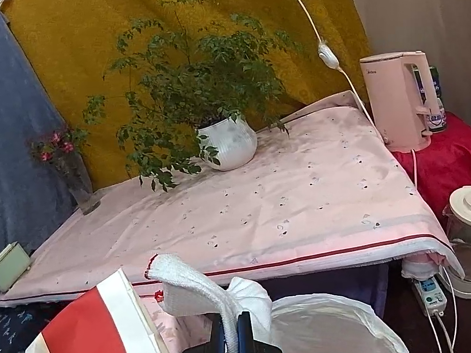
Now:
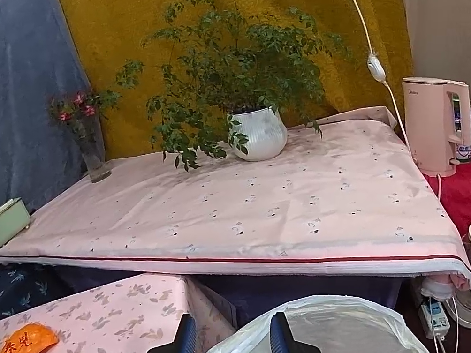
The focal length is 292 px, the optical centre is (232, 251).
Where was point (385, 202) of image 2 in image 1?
[353, 190]
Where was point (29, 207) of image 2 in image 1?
[27, 249]
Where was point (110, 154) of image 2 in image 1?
[97, 184]
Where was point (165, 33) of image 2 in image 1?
[120, 63]
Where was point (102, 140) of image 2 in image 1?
[86, 173]
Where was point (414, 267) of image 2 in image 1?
[384, 253]
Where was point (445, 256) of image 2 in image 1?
[415, 236]
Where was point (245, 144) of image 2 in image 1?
[216, 156]
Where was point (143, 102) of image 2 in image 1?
[115, 131]
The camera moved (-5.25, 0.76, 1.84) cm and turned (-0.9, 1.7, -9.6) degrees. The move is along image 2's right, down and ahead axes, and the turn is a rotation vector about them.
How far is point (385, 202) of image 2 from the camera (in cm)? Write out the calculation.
Match in image 1: (353, 190)
Lens distortion: too large to triangulate
Depth by eye ≈ 43.7 cm
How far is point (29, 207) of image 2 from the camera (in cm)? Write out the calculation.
Match in image 1: (27, 249)
Lens distortion: too large to triangulate
Depth by eye ≈ 103.0 cm
